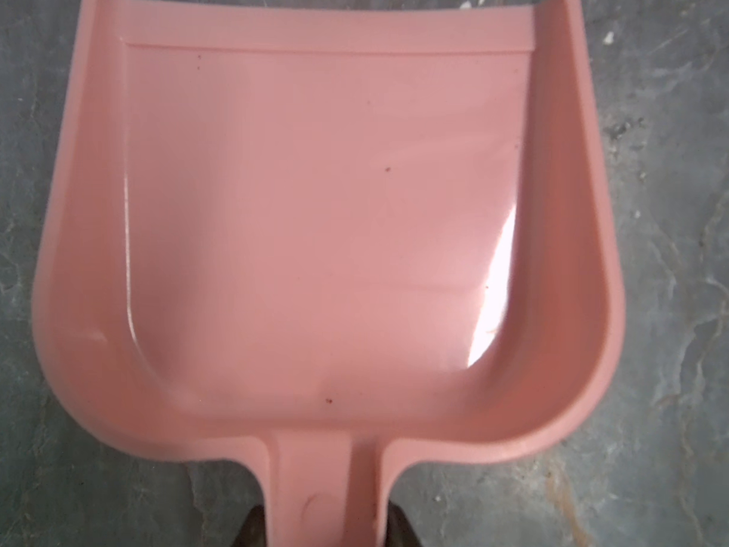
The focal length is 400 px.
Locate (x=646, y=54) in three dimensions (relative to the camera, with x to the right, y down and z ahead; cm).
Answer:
(8.6, -6.3, 13.7)

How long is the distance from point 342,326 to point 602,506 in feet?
0.313

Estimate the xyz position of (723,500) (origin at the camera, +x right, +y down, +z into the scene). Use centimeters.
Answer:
(10.7, 6.4, 12.9)

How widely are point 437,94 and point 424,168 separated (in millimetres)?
23

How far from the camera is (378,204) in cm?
12.8

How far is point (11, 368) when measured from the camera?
0.415ft

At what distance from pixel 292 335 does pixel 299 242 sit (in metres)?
0.027

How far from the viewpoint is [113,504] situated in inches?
4.89

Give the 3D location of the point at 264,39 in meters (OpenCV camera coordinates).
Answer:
(-0.033, -0.070, 0.130)

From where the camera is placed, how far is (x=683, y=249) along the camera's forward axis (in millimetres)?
133

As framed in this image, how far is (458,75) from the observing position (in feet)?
0.443

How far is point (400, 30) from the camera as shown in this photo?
13.5 centimetres

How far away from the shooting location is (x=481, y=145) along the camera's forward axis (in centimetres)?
13.2

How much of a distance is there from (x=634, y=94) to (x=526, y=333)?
0.256ft

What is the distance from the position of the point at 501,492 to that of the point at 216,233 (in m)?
0.117

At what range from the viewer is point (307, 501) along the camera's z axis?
0.076m

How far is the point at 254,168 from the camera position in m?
0.125

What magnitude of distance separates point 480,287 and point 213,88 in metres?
0.103
